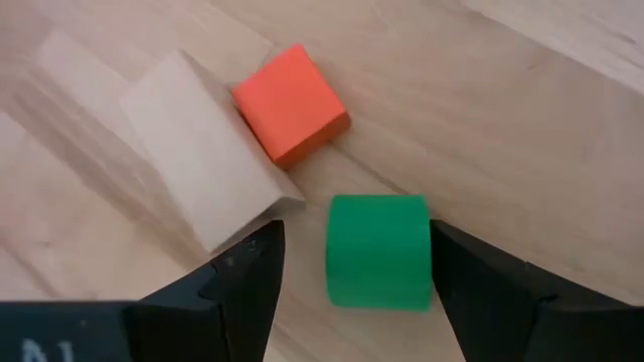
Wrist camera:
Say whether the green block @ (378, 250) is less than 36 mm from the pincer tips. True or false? True.
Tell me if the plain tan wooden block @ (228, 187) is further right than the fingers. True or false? False.
